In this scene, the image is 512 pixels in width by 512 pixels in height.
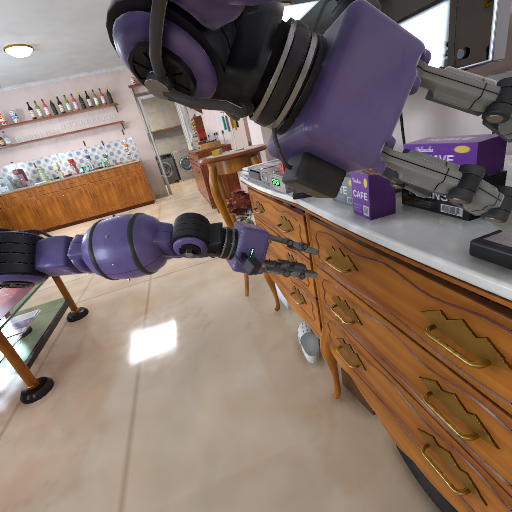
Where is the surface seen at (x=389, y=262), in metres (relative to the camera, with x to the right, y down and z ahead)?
(0.230, 0.011, 0.490)

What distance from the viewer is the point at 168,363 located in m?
1.457

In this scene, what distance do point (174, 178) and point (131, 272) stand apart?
335.02 inches

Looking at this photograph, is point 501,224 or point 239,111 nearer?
point 239,111

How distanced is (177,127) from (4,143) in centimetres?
433.8

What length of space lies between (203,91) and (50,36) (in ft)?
16.834

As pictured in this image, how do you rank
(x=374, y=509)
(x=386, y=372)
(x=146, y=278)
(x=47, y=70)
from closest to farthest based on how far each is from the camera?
(x=386, y=372) → (x=374, y=509) → (x=146, y=278) → (x=47, y=70)

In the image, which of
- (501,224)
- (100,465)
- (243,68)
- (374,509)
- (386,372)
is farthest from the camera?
(100,465)

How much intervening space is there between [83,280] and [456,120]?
3.081 m

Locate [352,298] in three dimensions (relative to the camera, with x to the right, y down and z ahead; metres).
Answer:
(0.225, 0.099, 0.665)

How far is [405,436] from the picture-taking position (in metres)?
0.640

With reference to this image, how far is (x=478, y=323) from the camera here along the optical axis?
0.357 metres

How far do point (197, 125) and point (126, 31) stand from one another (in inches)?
235.92

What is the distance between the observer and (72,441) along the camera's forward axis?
1.161m

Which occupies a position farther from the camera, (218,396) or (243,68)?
(218,396)

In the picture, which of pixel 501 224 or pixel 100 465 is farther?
pixel 100 465

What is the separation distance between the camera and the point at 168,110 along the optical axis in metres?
8.300

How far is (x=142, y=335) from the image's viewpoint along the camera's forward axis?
1733mm

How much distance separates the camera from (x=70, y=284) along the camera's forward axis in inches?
109.42

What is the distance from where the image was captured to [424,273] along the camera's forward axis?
42.7 cm

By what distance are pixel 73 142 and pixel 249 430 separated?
258.92 inches

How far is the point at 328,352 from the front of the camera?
95.1 cm

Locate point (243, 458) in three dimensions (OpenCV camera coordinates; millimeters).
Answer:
(-42, 680, 956)
